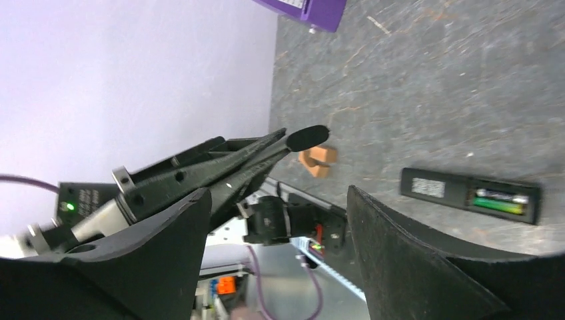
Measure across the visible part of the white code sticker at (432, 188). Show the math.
Actual span ≈ 3.9 cm
Edge pixels: (413, 185), (444, 190)
Span in the image = √((444 - 413)² + (190 - 185)²) = 31 px
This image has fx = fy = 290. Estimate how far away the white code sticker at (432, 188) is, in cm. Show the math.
Distance = focal length × actual span / span in the image = 290 × 3.9 / 31 = 36.5 cm
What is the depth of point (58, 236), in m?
0.178
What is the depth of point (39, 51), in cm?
58.7
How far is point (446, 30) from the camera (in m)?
0.361
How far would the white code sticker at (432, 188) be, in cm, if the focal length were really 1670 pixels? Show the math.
Distance = focal length × actual span / span in the image = 1670 × 3.9 / 31 = 210.1 cm
